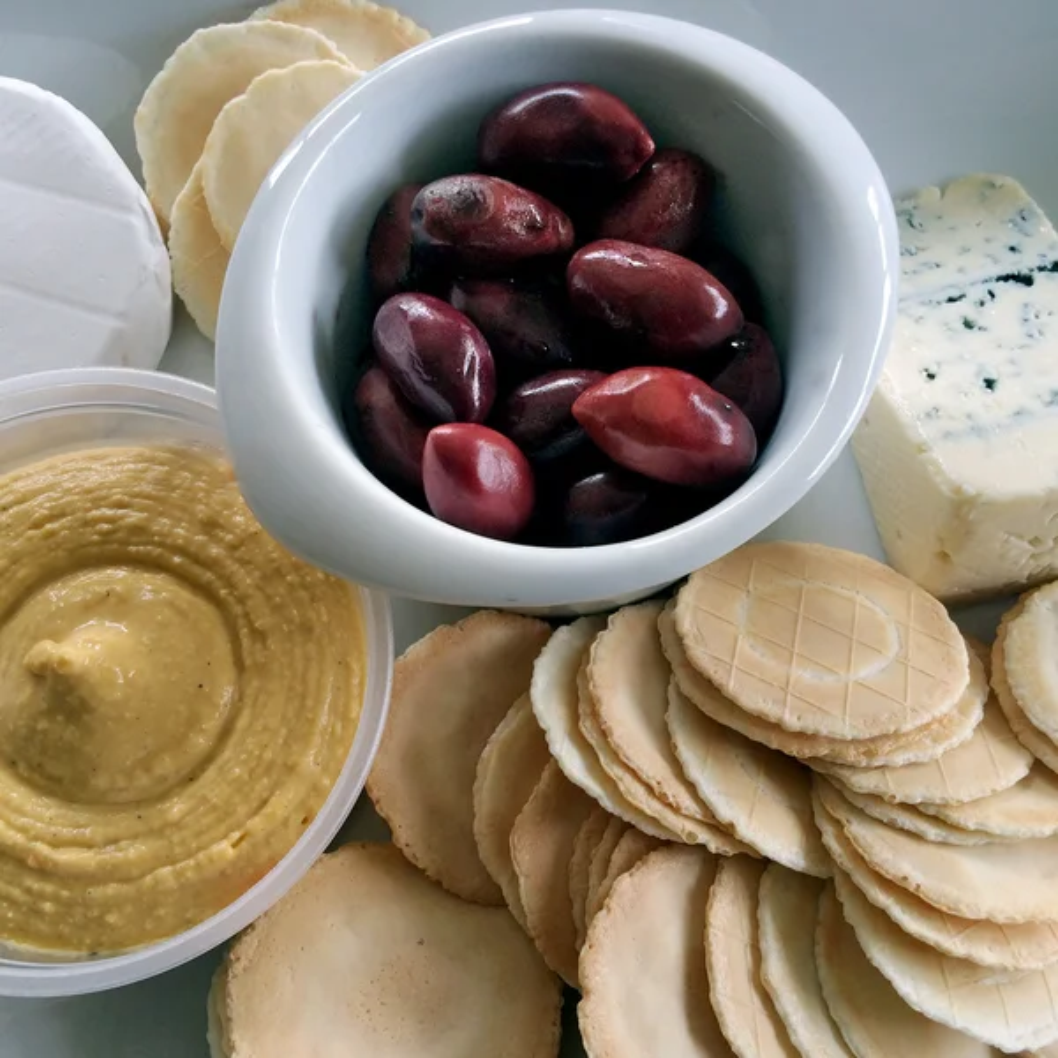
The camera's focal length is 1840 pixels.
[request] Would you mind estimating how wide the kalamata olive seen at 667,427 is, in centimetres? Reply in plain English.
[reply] A grasp on the kalamata olive seen at 667,427 requires a jaw opening of about 1.6 cm.
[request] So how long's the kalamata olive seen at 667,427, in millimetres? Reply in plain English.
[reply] At its longest, the kalamata olive seen at 667,427 measures roughly 27 mm.
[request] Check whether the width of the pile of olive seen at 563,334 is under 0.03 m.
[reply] no
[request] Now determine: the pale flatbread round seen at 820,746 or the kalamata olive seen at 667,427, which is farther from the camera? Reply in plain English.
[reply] Depth comparison of the pale flatbread round seen at 820,746 and the kalamata olive seen at 667,427: the farther is the pale flatbread round.
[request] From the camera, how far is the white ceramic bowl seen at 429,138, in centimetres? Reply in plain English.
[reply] The white ceramic bowl seen at 429,138 appears at a camera distance of 29.3 cm.
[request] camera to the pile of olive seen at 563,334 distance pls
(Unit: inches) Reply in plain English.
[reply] The pile of olive seen at 563,334 has a depth from the camera of 11.1 in.
